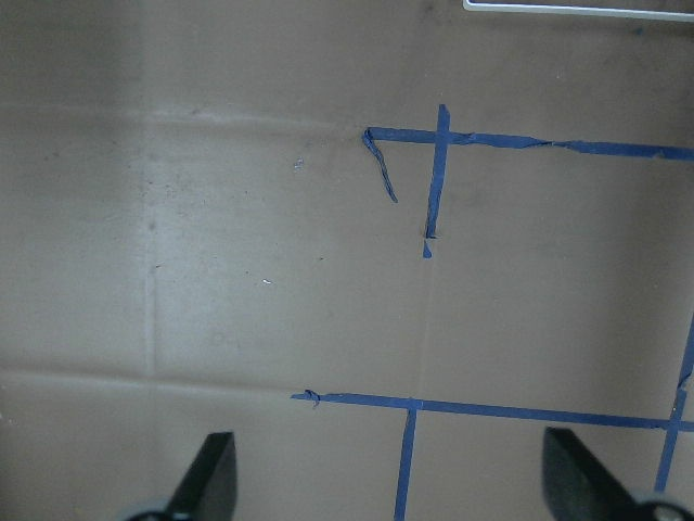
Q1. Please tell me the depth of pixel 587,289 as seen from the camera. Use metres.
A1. It's about 0.441 m away.

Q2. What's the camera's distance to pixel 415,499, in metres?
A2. I'd estimate 0.492 m.

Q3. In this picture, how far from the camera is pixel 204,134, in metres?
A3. Estimated at 0.428 m.

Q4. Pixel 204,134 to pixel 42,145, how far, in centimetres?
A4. Roughly 14.3 cm.

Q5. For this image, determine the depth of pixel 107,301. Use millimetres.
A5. I'd say 463 mm.

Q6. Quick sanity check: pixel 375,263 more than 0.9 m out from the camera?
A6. No

